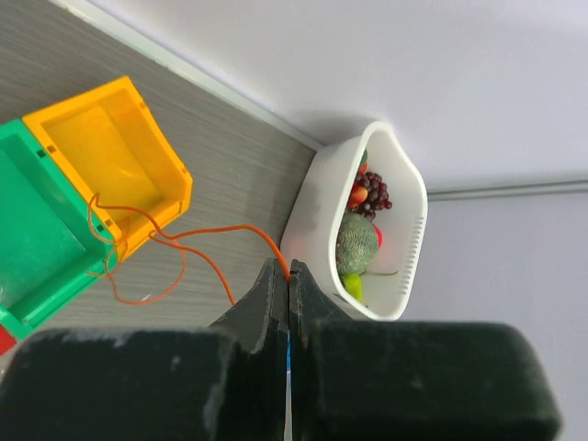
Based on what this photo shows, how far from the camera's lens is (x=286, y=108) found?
2.215ft

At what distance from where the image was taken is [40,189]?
0.388 m

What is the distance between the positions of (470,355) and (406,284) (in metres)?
0.742

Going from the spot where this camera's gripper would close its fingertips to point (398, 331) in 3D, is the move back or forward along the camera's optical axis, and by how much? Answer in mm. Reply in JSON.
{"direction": "back", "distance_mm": 115}

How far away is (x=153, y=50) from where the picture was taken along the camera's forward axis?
0.513 meters

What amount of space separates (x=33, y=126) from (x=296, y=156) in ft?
1.509

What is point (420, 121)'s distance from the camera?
0.656 meters

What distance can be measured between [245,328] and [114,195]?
1.465ft

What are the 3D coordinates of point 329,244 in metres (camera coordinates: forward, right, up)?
(0.550, 0.052, -0.034)

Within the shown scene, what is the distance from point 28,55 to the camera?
402mm

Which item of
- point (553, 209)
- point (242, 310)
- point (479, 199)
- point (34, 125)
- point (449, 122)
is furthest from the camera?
point (479, 199)

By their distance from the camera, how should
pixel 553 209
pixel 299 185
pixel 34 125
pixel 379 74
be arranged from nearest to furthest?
pixel 34 125, pixel 379 74, pixel 299 185, pixel 553 209

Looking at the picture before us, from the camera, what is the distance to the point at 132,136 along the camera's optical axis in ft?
1.490

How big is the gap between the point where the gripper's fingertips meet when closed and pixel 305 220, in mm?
488

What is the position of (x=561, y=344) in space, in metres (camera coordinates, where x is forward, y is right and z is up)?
(0.737, 0.551, -0.253)

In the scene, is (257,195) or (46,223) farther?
(257,195)

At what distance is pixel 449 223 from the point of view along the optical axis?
3.137 feet

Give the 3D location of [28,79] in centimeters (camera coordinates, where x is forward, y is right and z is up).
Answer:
(40.1, -30.0, 16.1)

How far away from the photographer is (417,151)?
2.537ft

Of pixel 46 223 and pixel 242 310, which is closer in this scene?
pixel 242 310

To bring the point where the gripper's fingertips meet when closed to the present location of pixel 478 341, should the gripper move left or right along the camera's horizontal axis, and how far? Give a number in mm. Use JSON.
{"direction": "right", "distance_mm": 21}

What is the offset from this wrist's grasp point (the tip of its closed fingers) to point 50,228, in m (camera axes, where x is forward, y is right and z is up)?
(0.258, -0.276, 0.011)

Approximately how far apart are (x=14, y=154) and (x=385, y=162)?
633mm

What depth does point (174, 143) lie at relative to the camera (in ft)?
1.734

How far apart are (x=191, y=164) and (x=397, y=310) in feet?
1.533

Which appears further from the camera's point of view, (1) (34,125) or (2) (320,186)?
(2) (320,186)

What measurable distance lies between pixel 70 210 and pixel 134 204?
102mm
